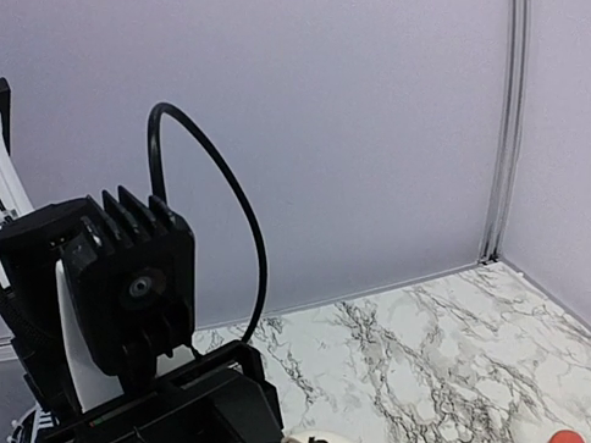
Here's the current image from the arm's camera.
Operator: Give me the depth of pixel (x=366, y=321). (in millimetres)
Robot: 624 mm
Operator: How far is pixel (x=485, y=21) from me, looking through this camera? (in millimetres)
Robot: 654 mm
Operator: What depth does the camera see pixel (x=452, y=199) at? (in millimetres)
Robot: 770 mm
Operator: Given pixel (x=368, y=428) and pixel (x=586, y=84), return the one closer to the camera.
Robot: pixel (x=368, y=428)
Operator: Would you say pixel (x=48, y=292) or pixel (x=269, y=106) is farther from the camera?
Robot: pixel (x=269, y=106)
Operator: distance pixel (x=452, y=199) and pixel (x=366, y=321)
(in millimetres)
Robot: 309 mm
